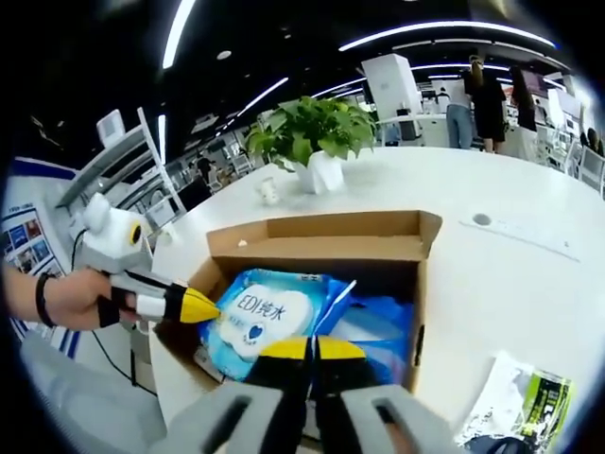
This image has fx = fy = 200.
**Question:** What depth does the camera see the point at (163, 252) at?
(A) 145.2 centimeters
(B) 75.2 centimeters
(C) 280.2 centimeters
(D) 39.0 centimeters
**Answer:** B

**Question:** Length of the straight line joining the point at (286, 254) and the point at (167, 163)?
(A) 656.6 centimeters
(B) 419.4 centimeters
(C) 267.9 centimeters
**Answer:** A

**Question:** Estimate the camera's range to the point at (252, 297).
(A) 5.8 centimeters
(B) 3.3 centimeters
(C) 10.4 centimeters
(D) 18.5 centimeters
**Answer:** D

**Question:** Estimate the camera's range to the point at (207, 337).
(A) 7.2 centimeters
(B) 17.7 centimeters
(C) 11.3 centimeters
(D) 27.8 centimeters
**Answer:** B

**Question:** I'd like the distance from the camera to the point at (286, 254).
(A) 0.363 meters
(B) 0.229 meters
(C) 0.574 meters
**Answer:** B

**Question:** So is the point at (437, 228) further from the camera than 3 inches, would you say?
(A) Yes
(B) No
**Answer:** A

